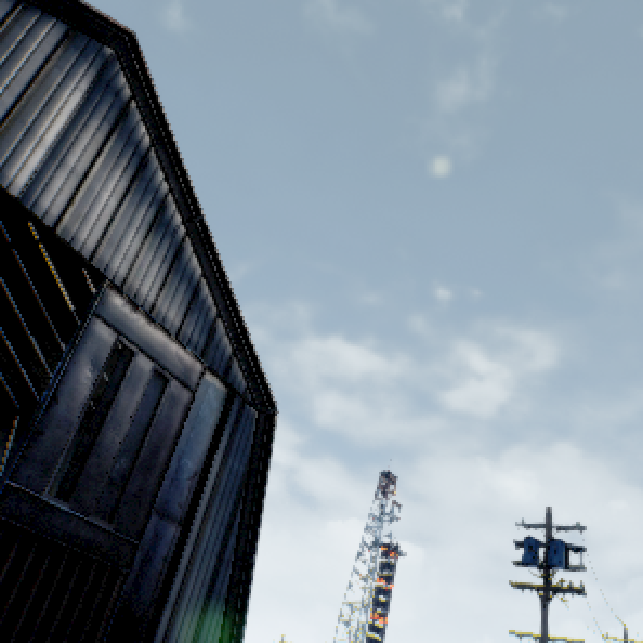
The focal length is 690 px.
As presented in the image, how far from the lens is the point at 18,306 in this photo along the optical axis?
92.2ft

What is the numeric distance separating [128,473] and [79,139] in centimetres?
890

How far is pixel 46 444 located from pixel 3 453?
15821 mm

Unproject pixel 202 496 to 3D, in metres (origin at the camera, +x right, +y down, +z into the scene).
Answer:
(-3.50, 5.23, 22.10)

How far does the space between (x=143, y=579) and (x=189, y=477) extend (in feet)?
9.78

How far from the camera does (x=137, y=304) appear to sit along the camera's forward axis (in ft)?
64.8

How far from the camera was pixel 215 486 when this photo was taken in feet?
74.3

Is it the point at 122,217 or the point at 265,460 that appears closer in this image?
the point at 122,217

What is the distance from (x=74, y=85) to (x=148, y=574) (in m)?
13.2

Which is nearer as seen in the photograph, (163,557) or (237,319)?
(163,557)

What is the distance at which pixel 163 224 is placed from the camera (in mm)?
21069

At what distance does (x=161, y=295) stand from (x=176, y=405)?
325 cm

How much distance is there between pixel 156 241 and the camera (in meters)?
20.8

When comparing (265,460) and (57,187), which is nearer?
(57,187)

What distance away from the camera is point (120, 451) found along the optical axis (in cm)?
1913

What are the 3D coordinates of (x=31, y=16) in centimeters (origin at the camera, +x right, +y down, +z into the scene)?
(-706, -759, 1735)

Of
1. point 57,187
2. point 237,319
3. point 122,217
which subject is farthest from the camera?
point 237,319

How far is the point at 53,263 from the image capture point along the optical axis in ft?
85.4

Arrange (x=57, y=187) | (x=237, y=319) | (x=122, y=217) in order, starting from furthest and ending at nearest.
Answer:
(x=237, y=319)
(x=122, y=217)
(x=57, y=187)

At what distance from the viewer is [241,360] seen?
24064mm

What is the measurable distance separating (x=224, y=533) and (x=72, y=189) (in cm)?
1156

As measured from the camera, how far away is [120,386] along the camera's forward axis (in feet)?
63.0

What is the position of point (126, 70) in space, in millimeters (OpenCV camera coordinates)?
(-5445, -7204, 19825)
